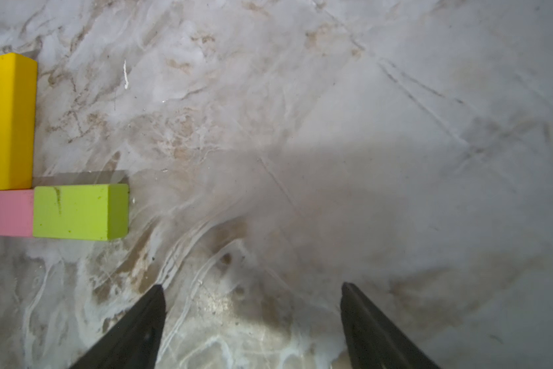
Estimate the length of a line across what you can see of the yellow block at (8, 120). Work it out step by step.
True size ≈ 8.9 cm
Edge pixels: (5, 189), (12, 53)
Apparent size = √((12 − 5)² + (189 − 53)²) = 136 px
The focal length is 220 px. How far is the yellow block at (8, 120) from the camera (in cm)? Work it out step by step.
Distance = focal length × true size ÷ apparent size = 220 × 8.9 ÷ 136 = 14.4 cm
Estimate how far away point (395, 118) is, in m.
0.102
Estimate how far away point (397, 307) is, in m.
0.098
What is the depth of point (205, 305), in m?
0.122
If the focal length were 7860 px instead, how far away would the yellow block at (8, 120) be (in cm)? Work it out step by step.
Distance = focal length × true size ÷ apparent size = 7860 × 8.9 ÷ 136 = 514.4 cm
